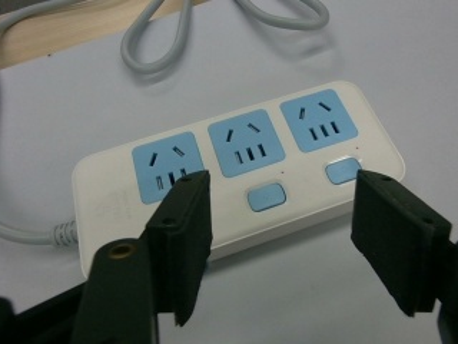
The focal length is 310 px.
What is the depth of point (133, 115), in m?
0.21
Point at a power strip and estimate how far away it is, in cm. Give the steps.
Pixel: (284, 149)
Endpoints: (213, 117), (252, 246)
Apparent size = √((252 − 213)² + (246 − 117)²) = 135 px
True size ≈ 7.4 cm
Depth = focal length × true size / apparent size = 310 × 7.4 / 135 = 17.0 cm
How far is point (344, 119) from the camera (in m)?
0.17
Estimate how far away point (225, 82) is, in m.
0.22
